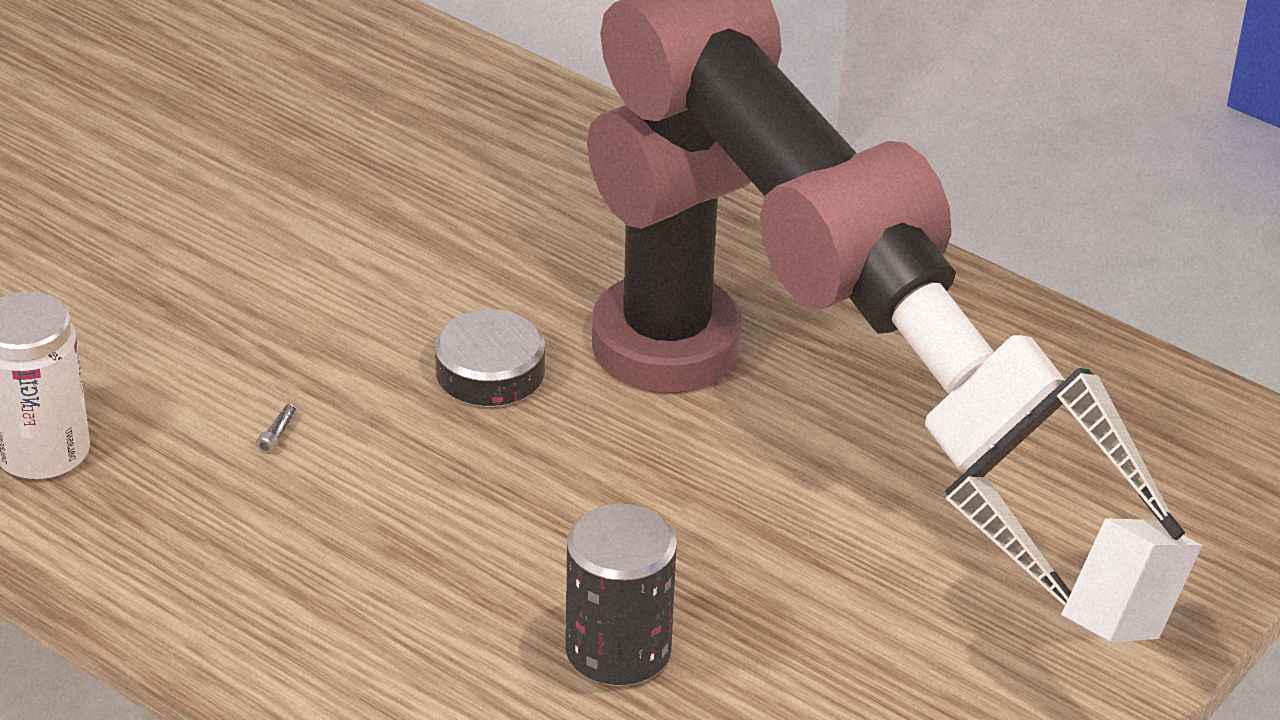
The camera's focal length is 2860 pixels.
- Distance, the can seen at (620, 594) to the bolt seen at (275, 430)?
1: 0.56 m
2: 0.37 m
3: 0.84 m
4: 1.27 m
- 2: 0.37 m
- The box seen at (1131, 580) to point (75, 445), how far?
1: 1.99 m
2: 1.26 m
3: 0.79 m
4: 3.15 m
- 3: 0.79 m
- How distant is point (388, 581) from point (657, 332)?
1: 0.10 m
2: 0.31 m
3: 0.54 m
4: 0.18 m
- 2: 0.31 m
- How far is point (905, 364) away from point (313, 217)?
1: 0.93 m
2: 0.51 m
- 2: 0.51 m
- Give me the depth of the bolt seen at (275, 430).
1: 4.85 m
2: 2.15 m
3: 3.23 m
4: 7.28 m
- 2: 2.15 m
